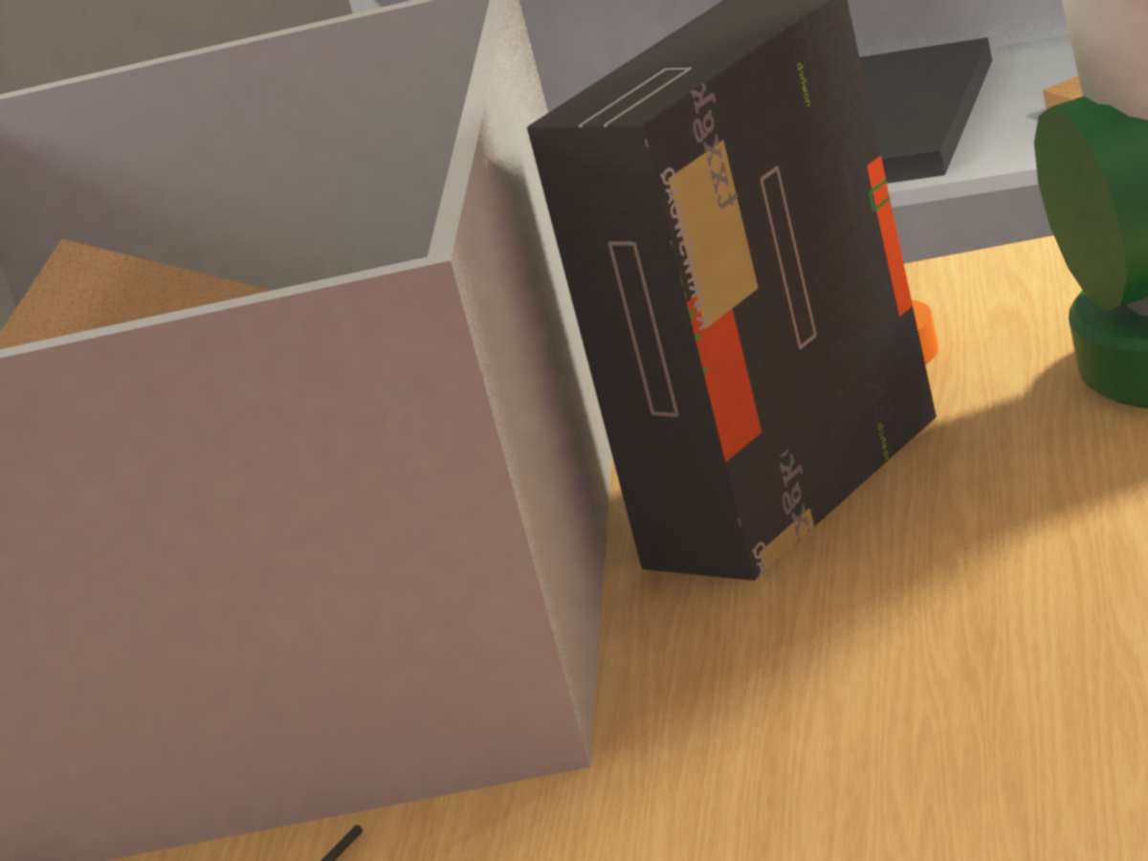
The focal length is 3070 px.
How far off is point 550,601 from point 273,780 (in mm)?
135

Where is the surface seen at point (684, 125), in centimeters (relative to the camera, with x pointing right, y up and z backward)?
(4.6, 12.7, -127.7)

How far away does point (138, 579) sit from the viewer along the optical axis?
1.20 metres

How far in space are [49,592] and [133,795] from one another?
95mm

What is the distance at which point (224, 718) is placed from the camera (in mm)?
1218

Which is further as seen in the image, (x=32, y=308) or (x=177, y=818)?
(x=32, y=308)

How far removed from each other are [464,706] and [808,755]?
13.7cm

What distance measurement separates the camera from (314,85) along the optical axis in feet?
4.99

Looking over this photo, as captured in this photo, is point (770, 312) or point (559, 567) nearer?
point (559, 567)

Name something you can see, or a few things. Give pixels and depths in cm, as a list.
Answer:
- box [736,280]: 131.2 cm

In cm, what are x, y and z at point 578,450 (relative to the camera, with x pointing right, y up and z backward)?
(0.2, -0.9, -138.1)

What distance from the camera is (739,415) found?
51.96 inches

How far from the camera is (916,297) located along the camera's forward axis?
1.59 meters

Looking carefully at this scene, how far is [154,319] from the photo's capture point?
1158 mm

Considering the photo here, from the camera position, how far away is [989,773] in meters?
1.14

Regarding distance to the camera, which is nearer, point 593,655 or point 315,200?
point 593,655

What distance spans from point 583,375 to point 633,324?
0.15m

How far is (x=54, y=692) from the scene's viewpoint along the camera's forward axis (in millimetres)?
1216
